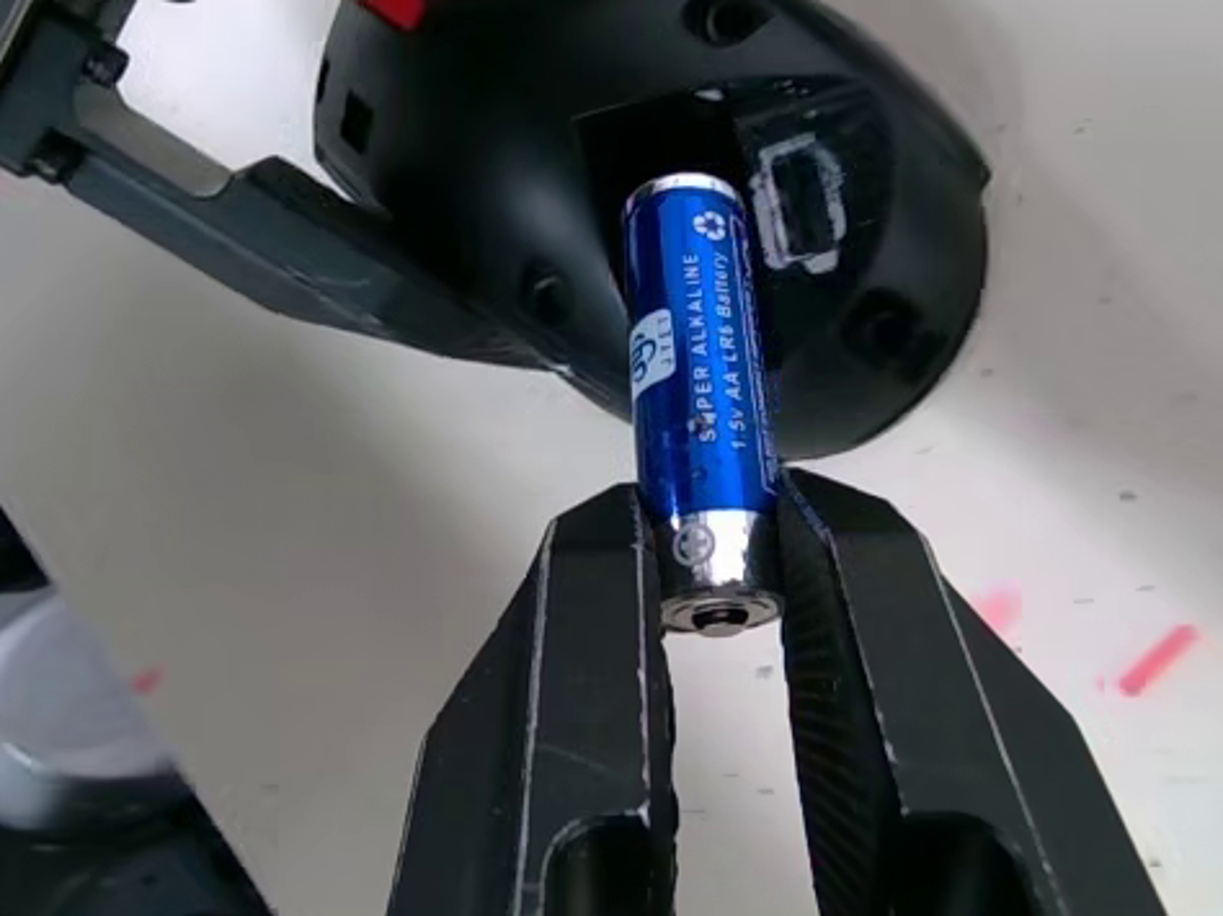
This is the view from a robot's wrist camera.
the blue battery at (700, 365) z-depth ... 4.0 inches
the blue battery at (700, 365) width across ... 0.6 inches
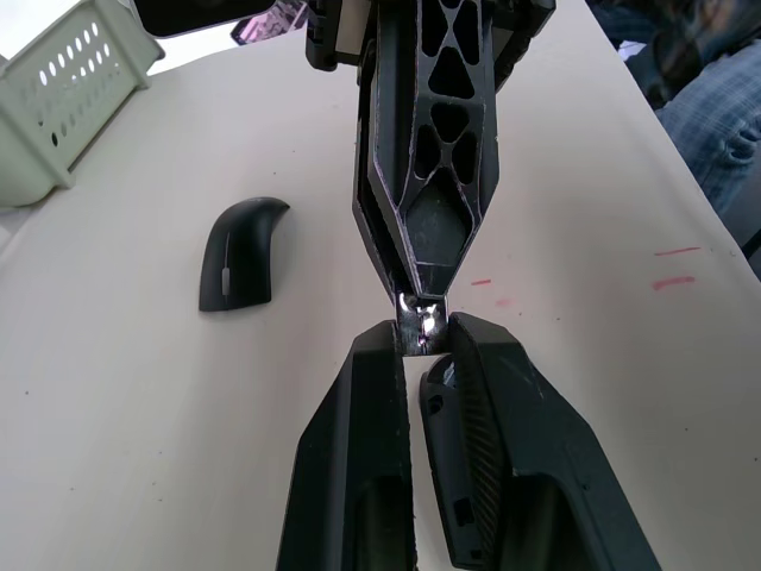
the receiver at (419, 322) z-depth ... 3.8 inches
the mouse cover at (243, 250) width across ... 1.9 inches
